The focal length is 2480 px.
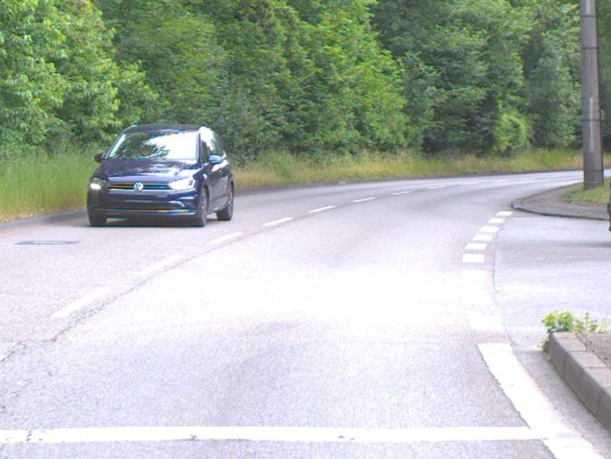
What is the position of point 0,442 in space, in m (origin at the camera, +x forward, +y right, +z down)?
(12.70, -1.57, 1.09)

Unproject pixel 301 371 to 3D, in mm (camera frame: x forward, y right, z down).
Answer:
(16217, -29, 919)

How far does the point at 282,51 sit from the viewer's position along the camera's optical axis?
2511 inches

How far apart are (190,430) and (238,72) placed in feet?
166

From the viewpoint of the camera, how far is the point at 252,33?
206ft

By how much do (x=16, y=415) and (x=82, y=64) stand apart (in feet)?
101

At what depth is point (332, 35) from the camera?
7073 centimetres

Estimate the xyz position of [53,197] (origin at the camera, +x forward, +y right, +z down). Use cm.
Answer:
(3762, -384, -48)

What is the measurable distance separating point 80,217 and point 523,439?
2720cm

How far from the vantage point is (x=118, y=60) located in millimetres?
45055

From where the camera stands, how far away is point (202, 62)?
53.6m

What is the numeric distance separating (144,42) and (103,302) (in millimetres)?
29620

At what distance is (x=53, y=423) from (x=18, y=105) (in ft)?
78.8

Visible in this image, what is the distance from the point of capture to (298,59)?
67052mm

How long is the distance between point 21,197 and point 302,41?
31536 millimetres

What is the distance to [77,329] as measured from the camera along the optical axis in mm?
19016

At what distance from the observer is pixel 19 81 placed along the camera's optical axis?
1479 inches

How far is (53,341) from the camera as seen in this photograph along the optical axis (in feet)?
59.6
